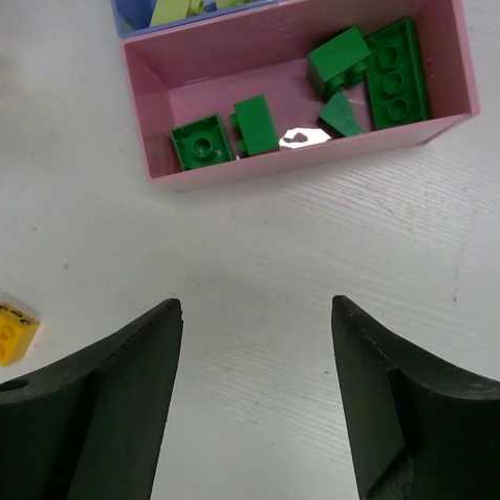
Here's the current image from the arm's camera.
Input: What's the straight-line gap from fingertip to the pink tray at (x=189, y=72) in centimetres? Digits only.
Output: 17.6
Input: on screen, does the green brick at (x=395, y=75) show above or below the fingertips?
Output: above
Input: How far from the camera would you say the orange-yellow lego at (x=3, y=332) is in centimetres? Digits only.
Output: 27.9
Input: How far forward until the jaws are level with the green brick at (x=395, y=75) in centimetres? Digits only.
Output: 16.1
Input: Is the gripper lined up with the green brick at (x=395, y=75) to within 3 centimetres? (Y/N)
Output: N
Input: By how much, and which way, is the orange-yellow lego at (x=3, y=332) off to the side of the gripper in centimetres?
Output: 17.7 to the left
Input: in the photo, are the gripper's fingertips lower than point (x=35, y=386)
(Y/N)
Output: N
